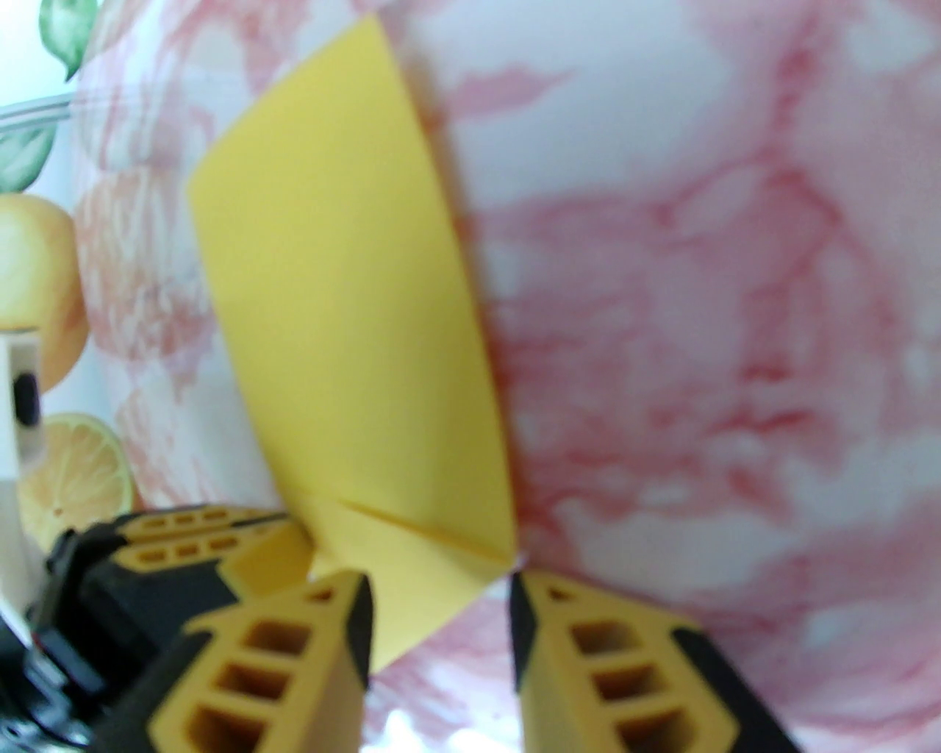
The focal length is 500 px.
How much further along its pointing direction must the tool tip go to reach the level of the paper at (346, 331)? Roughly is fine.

Along the tool axis, the paper at (346, 331) sits beyond the tool tip by 38 mm.

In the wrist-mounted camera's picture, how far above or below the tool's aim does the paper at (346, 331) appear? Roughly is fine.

Aligning the fingers with the paper at (346, 331), as seen in the wrist camera, takes a vertical move of 42 mm up.

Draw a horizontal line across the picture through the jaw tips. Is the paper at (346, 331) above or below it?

In the picture, the paper at (346, 331) is above the jaw tips.

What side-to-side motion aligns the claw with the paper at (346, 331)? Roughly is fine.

Measured left/right from the fingertips, the paper at (346, 331) sits 23 mm left.

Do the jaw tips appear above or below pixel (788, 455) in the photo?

The jaw tips appear below pixel (788, 455) in the photo.

